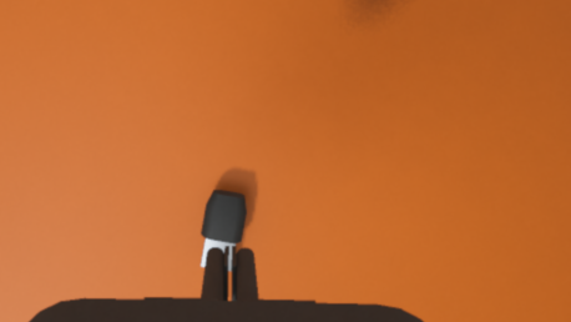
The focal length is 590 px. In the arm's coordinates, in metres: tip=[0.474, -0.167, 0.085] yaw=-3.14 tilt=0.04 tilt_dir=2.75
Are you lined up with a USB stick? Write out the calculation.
USB stick: pixel (223, 221)
Going straight down, the gripper lands at: (225, 203)
Gap right in the picture ≈ 0.000 m
Gap up in the picture ≈ -0.007 m
Picture right, in the arm's axes = (cos(yaw), sin(yaw)) = (cos(-3.14), sin(-3.14)) = (-1.000, -0.002)
Picture up, in the arm's axes = (-sin(yaw), cos(yaw)) = (0.002, -1.000)
Move = gap right × picture right + gap up × picture up = 0.000 × (-1.000, -0.002) + (-0.007) × (0.002, -1.000) = (0.000, 0.007) m
Goal = tip + move = (0.474, -0.167) + (0.000, 0.007) = (0.474, -0.160) m
Distance to move = √(0.000² + 0.007²) = 0.007 m
Lined up (within 0.02 m)? 0.007 < 0.02, so yes
